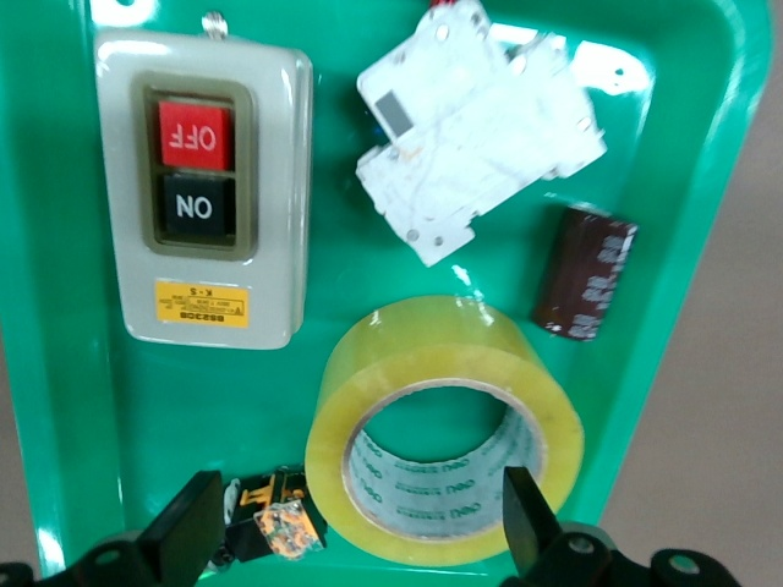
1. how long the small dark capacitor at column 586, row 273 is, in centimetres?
5.1
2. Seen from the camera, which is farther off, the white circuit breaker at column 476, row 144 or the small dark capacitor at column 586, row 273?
small dark capacitor
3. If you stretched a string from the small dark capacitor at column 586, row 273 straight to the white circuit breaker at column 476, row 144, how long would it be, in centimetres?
6.8
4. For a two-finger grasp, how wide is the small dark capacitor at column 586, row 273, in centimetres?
2.6
